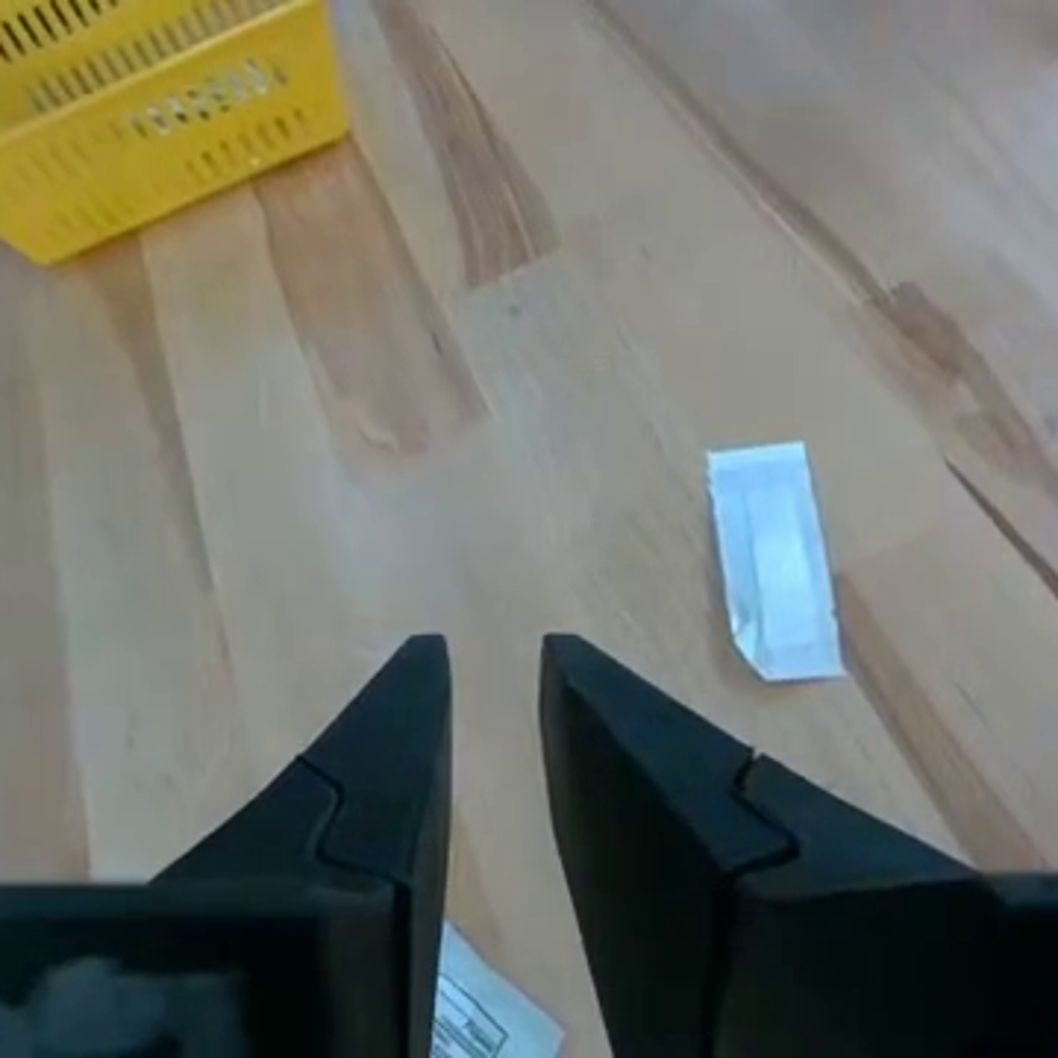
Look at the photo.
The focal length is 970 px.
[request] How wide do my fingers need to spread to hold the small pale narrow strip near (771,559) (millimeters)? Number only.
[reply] 24
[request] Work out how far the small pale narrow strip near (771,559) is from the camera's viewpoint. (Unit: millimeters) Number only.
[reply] 214
